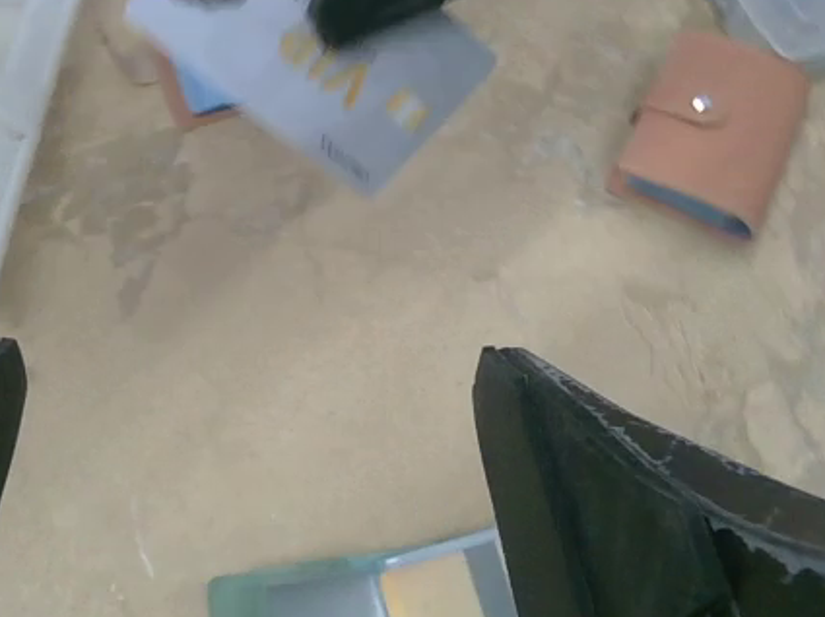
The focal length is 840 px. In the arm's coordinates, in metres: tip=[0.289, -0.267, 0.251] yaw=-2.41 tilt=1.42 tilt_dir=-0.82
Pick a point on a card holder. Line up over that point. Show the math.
Card holder: pixel (726, 101)
Spot straight below the gripper: (328, 585)
Offset right in the image ≈ 0.207 m
Offset up in the image ≈ 0.221 m
Image right, in the arm's axes = (cos(yaw), sin(yaw)) = (cos(-2.41), sin(-2.41)) = (-0.744, -0.668)
Image up, in the arm's axes = (-sin(yaw), cos(yaw)) = (0.668, -0.744)
Move = offset right × image right + offset up × image up = 0.207 × (-0.744, -0.668) + 0.221 × (0.668, -0.744) = (-0.006, -0.303) m
New position = tip + move = (0.289, -0.267) + (-0.006, -0.303) = (0.283, -0.570) m
Distance to move = √((-0.006)² + (-0.303)²) = 0.303 m
Lined up before moving (within 0.02 m)? 0.303 ≥ 0.02, so no
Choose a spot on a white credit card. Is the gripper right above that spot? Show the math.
White credit card: pixel (354, 103)
Spot straight below the gripper: (328, 585)
Offset right in the image ≈ 0.021 m
Offset up in the image ≈ 0.089 m
Image right, in the arm's axes = (cos(yaw), sin(yaw)) = (cos(-2.41), sin(-2.41)) = (-0.744, -0.668)
Image up, in the arm's axes = (-sin(yaw), cos(yaw)) = (0.668, -0.744)
Move = offset right × image right + offset up × image up = 0.021 × (-0.744, -0.668) + 0.089 × (0.668, -0.744) = (0.044, -0.080) m
New position = tip + move = (0.289, -0.267) + (0.044, -0.080) = (0.333, -0.347) m
Distance to move = √(0.044² + (-0.080)²) = 0.091 m
Lined up (within 0.02 m)? 0.091 ≥ 0.02, so no
